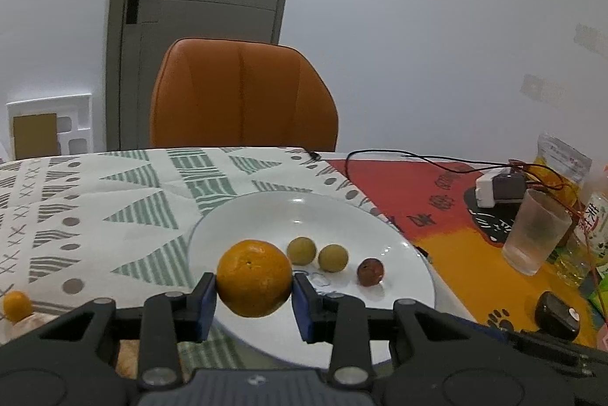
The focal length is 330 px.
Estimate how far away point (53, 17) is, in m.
1.125
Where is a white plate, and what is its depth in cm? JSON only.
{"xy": [277, 217], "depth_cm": 32.3}
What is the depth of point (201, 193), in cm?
37.3
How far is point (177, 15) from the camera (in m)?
1.365
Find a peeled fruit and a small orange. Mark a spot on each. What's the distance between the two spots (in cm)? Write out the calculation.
Peeled fruit: pixel (333, 257), depth ≈ 27.4 cm
Small orange: pixel (16, 303), depth ≈ 18.2 cm
Difference in the image plane ≈ 24.2 cm
Depth difference = 27.4 − 18.2 = 9.2 cm
Total distance = √(difference in the image plane² + depth difference²) = √(24.2² + 9.2²) = 25.9 cm
